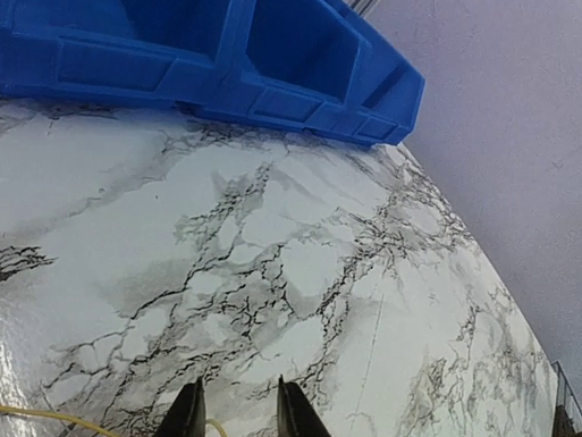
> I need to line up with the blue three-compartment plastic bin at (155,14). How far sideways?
Left: 2.9 inches.
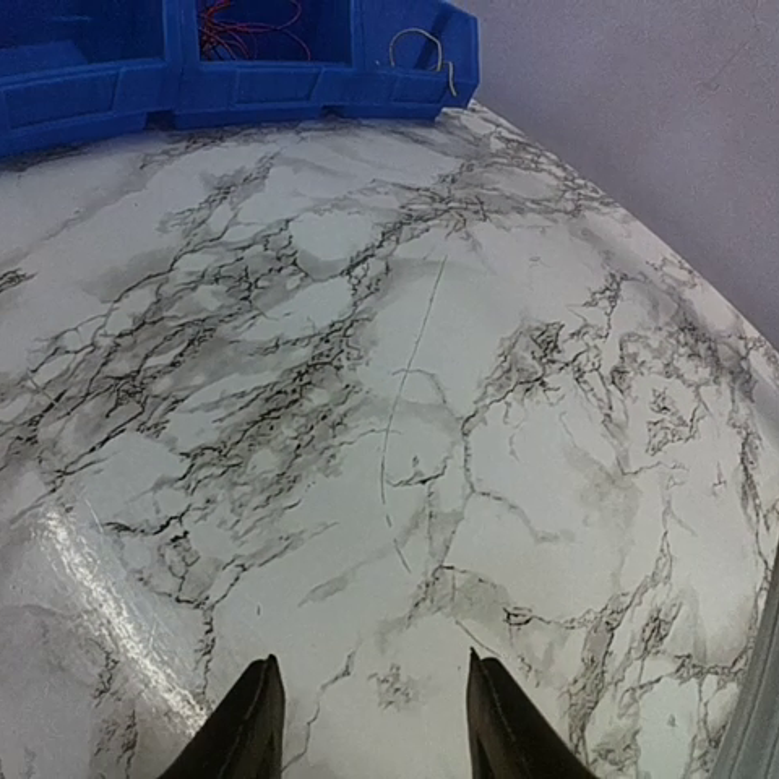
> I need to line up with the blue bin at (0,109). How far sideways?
Left: 7.9 inches.
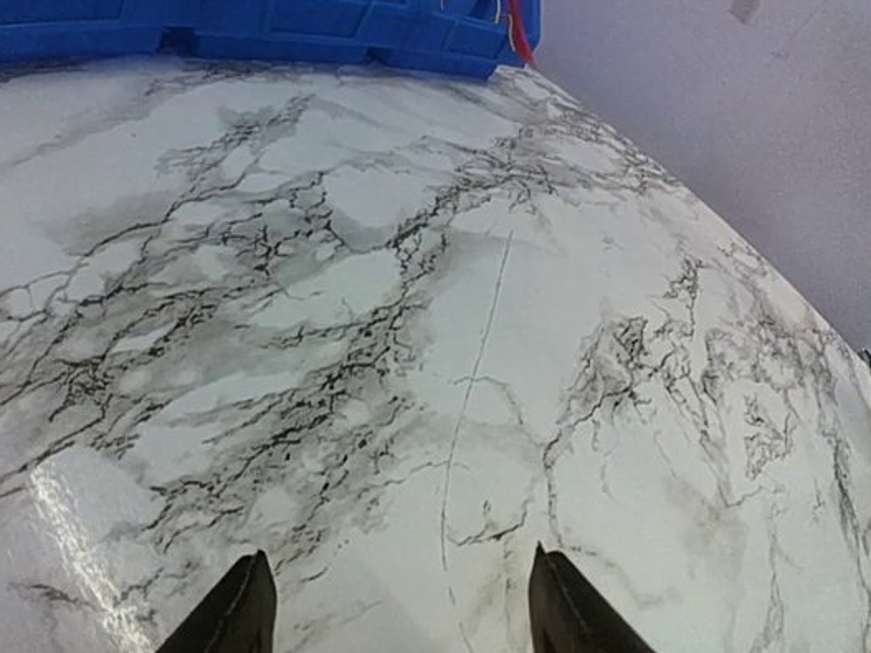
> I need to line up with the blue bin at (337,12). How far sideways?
Left: 1.5 inches.
